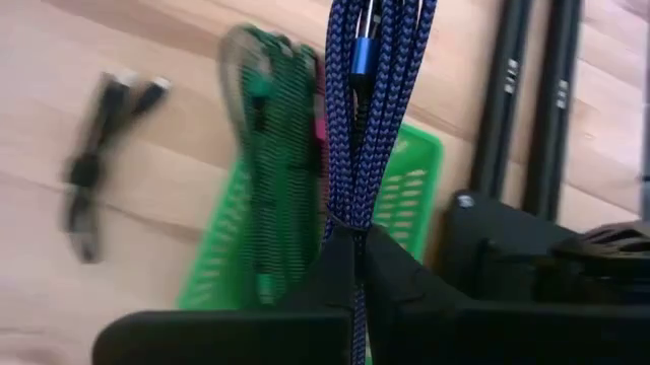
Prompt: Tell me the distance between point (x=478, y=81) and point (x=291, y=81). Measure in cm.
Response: Roughly 20.9 cm

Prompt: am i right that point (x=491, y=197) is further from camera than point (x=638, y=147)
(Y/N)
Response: N

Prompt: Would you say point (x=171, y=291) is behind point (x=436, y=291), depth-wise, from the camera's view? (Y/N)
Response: Y

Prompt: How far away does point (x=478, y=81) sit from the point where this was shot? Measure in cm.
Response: Roughly 29.8 cm

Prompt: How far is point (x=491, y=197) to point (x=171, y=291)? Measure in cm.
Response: Roughly 24.0 cm

